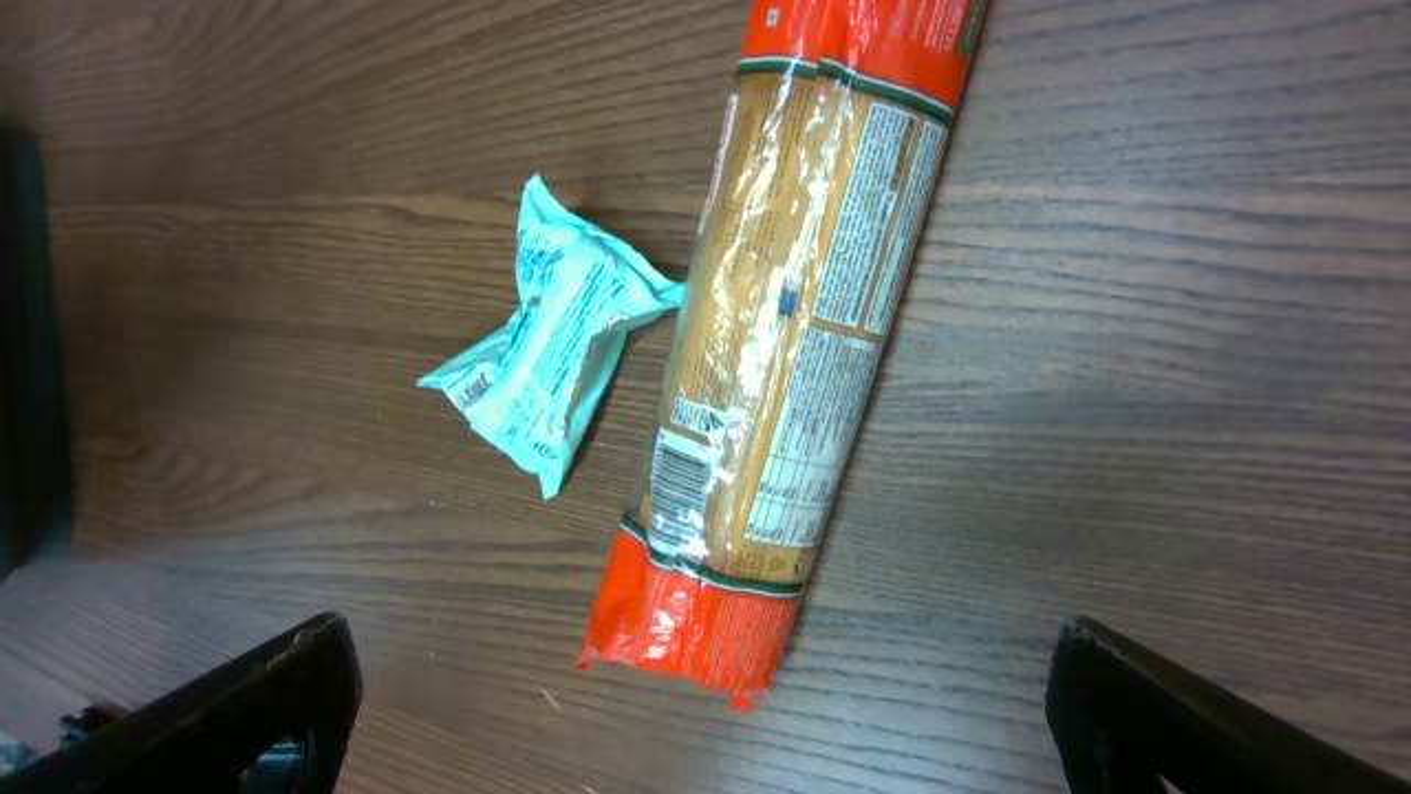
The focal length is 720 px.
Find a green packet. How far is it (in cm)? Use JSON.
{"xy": [525, 382], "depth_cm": 31.2}
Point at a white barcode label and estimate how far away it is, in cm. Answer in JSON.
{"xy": [684, 470], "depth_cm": 26.3}
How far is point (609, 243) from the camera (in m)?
0.29
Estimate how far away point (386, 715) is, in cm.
40.3
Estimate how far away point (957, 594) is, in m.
0.27
